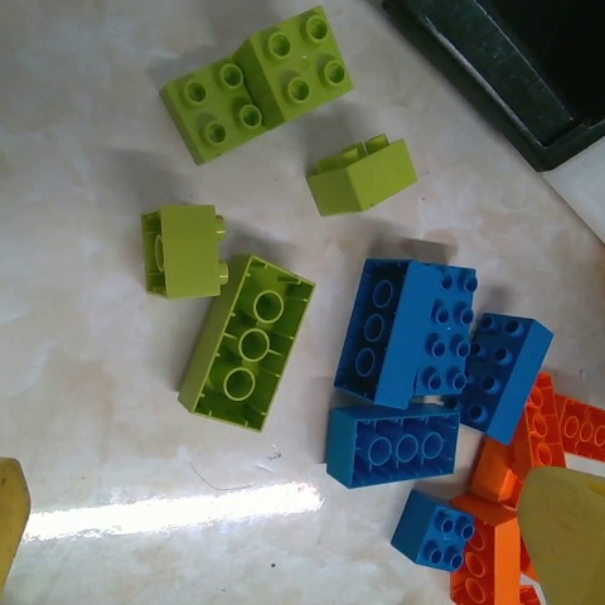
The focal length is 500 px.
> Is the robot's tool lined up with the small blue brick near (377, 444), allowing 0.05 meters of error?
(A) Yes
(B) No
B
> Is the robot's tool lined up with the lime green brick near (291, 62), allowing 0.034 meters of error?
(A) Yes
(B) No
B
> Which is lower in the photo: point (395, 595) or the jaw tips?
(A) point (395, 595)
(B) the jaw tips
A
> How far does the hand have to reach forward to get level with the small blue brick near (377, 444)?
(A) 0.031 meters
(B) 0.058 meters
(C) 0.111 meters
C
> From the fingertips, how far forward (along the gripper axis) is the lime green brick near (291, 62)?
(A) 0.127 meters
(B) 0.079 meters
A
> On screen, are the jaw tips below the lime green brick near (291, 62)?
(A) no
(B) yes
B
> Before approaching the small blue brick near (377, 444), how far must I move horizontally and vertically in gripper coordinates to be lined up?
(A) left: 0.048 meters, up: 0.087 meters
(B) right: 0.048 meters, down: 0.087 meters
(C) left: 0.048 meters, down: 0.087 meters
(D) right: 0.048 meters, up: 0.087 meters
B
